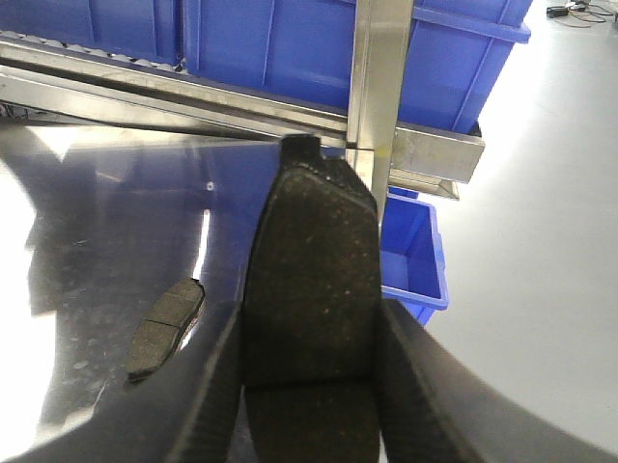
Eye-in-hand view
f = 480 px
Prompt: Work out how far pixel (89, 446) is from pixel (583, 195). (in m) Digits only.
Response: 2.258

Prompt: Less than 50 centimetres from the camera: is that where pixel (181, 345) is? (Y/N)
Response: Y

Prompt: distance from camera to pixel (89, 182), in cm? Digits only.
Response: 56.0

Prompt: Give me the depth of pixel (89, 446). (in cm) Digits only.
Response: 6.2

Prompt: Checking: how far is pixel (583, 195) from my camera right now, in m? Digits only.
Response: 1.991

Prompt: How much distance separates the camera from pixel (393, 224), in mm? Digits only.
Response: 1331

